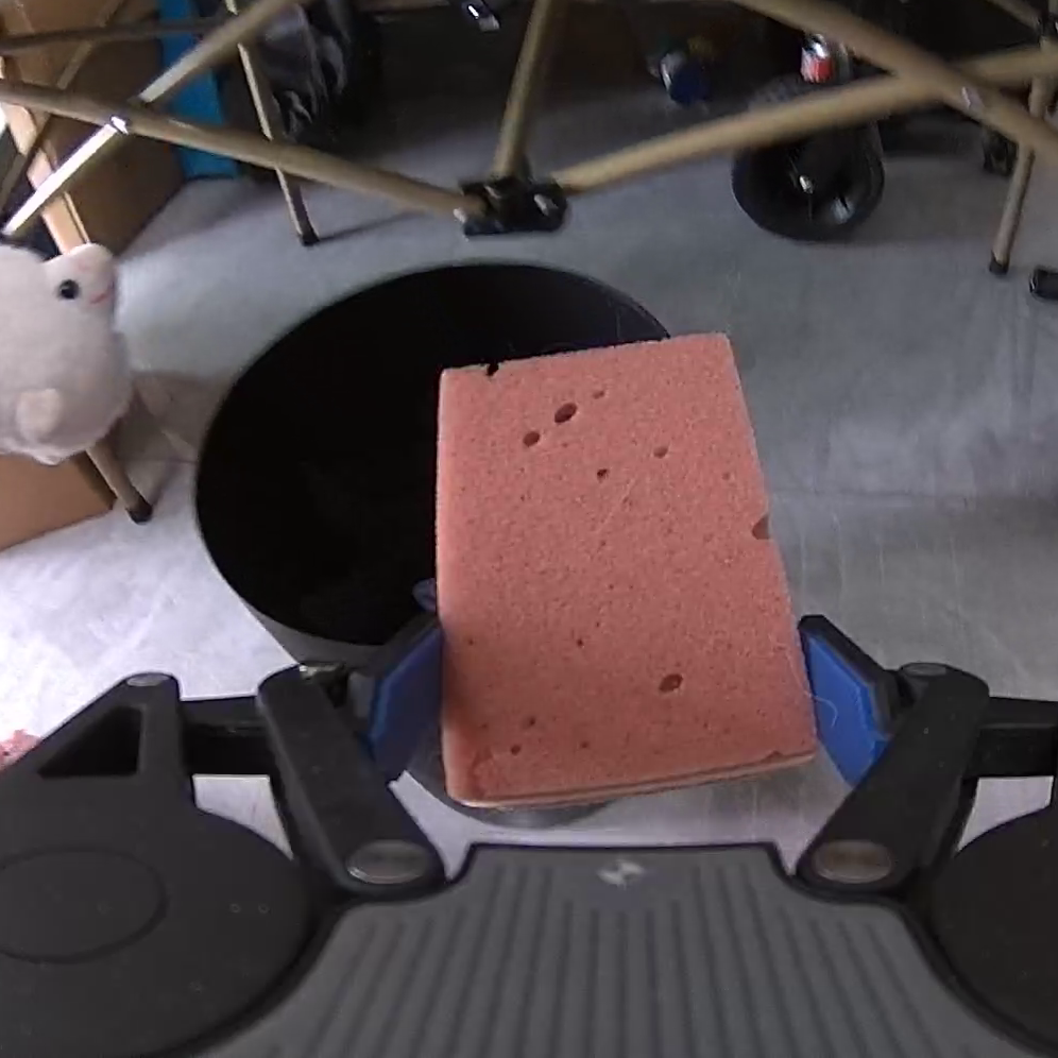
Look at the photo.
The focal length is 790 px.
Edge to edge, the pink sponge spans 6.3 cm.
